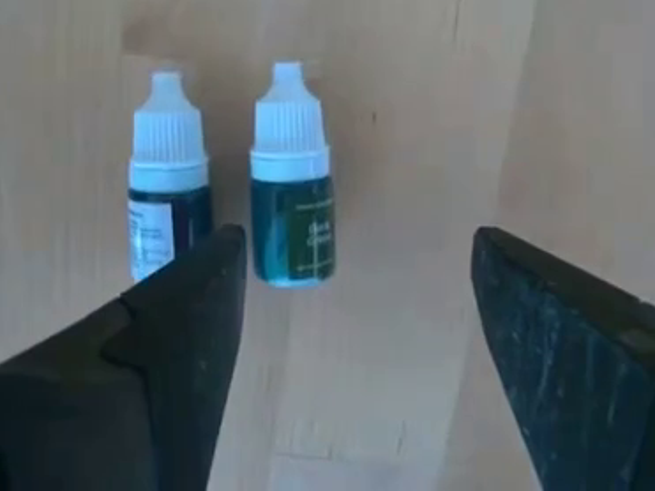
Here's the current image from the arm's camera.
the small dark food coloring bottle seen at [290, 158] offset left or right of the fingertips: 13 millimetres left
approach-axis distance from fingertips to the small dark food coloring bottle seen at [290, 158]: 21 millimetres
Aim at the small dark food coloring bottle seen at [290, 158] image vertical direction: up
